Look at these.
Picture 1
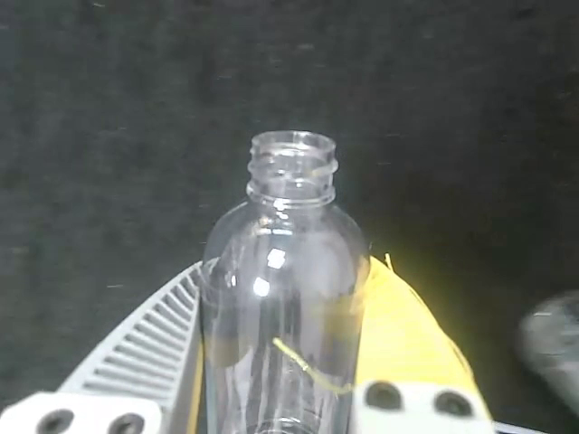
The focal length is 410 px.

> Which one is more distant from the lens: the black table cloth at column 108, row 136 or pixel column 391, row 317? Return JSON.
{"answer": "black table cloth at column 108, row 136"}
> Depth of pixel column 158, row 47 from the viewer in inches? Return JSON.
{"answer_in": 7.2}
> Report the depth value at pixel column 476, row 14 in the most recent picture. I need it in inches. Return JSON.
{"answer_in": 6.9}
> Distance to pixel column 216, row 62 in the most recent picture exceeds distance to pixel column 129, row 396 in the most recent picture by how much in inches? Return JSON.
{"answer_in": 4.0}
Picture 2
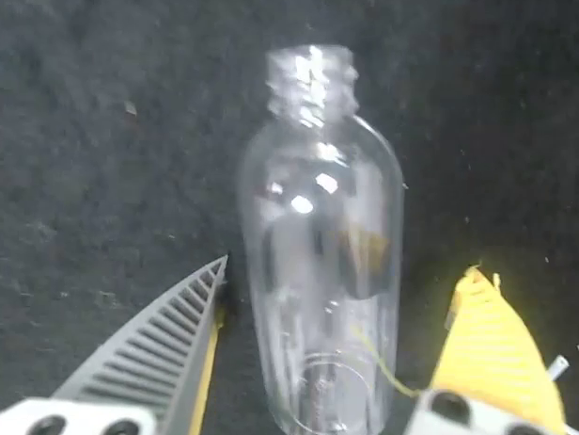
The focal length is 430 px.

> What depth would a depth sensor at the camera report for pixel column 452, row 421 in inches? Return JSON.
{"answer_in": 3.0}
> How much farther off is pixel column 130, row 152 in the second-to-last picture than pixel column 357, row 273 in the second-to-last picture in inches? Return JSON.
{"answer_in": 3.1}
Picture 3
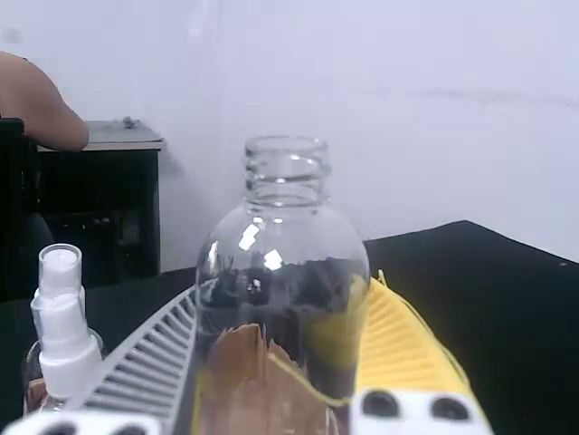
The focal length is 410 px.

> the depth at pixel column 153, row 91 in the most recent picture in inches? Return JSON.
{"answer_in": 70.9}
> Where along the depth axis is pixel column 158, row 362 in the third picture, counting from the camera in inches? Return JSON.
{"answer_in": 3.5}
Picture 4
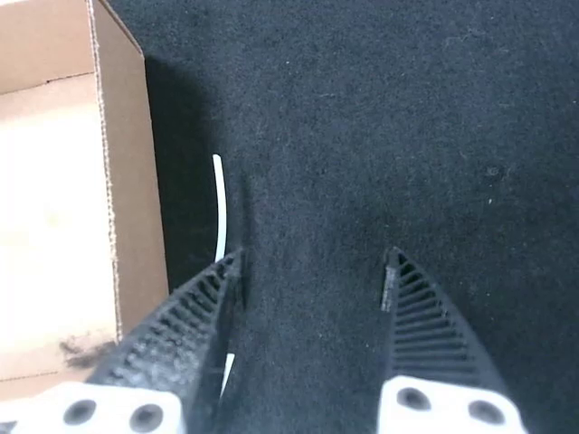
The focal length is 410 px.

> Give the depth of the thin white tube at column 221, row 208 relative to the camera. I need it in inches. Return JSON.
{"answer_in": 7.2}
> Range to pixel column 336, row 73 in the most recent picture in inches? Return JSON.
{"answer_in": 7.4}
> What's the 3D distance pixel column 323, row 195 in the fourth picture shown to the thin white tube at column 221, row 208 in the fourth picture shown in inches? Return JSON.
{"answer_in": 1.8}
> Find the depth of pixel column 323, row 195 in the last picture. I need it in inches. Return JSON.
{"answer_in": 7.1}
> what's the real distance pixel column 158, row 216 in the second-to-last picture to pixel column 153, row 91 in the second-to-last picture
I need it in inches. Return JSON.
{"answer_in": 21.6}
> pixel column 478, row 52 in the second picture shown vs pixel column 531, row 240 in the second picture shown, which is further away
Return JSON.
{"answer": "pixel column 531, row 240 in the second picture shown"}
